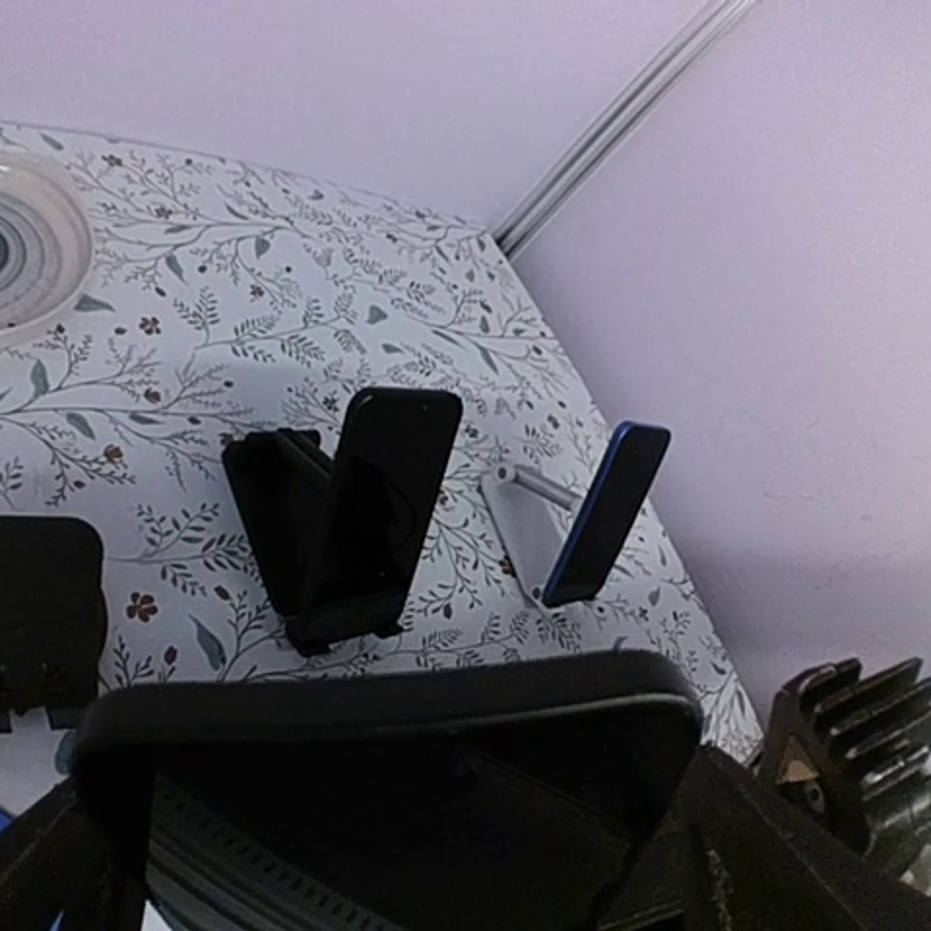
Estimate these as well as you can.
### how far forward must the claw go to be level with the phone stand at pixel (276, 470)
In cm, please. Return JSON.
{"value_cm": 30.3}

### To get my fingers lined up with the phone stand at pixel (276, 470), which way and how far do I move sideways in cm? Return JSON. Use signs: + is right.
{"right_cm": -8.6}

